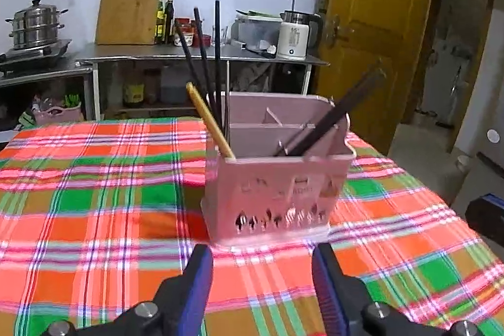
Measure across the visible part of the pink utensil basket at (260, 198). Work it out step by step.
Real size ≈ 16.9 cm
Opposite edges: (275, 242), (282, 94)
Apparent size = √((282 − 275)² + (242 − 94)²) = 148 px
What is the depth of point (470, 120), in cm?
246.2
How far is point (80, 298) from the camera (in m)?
0.221
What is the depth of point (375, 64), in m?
1.679
